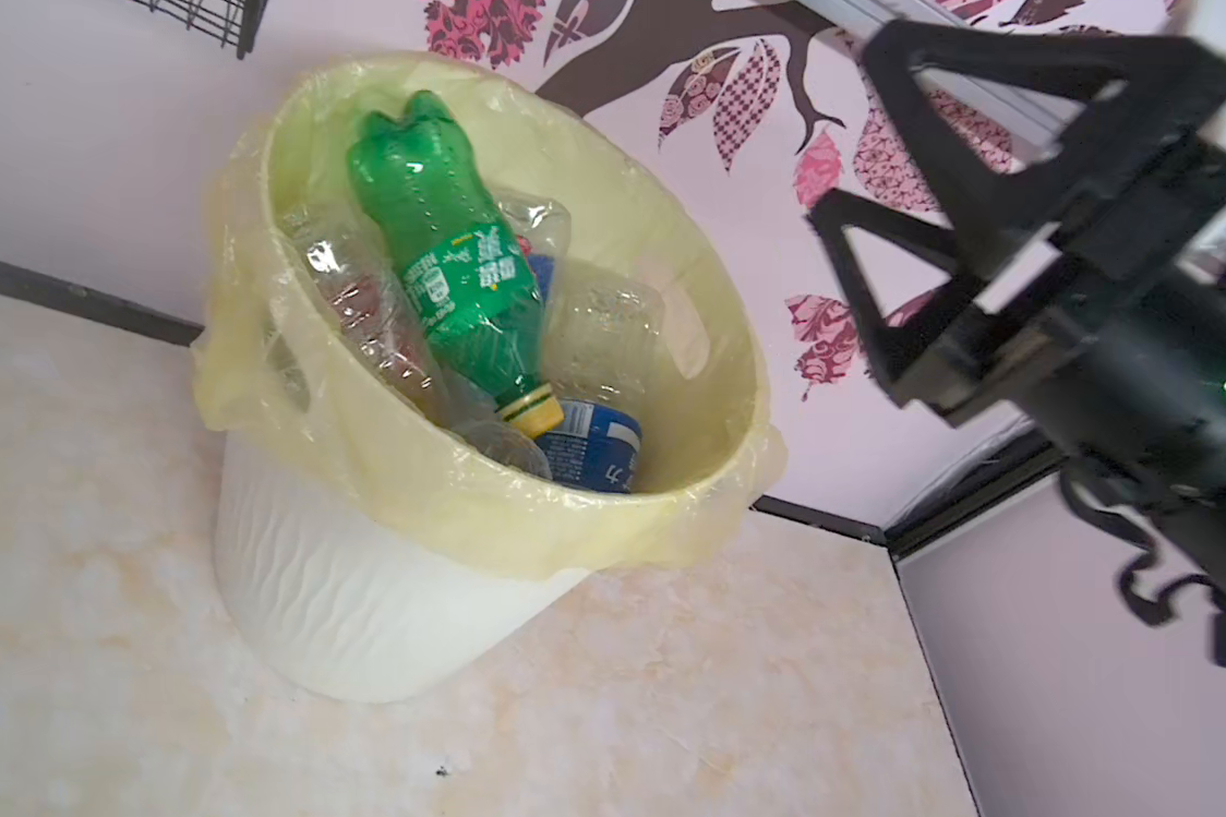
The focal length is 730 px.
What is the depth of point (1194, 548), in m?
0.223
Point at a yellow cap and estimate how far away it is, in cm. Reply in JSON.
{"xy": [535, 416], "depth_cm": 35.7}
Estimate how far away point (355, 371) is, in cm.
26.0
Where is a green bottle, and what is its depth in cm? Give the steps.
Pixel: (418, 184)
Edge pixels: (411, 296), (517, 243)
Span in the image = √((517 - 411)² + (296 - 243)²) = 119 px
Physical span ≈ 5.7 cm
Distance from the camera = focal length · physical span / span in the image = 730 · 5.7 / 119 = 35.0 cm
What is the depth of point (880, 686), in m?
0.757
